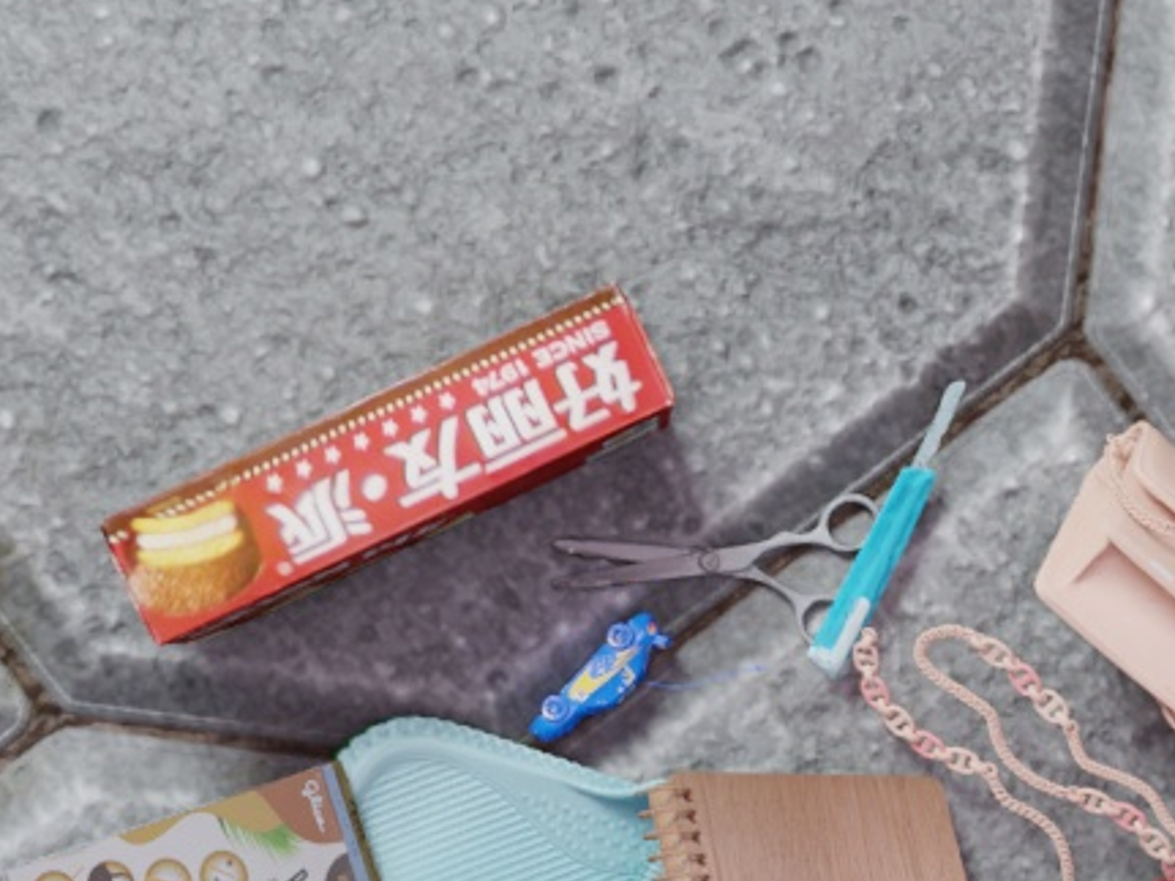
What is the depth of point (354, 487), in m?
1.04
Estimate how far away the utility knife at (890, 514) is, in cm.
113.7
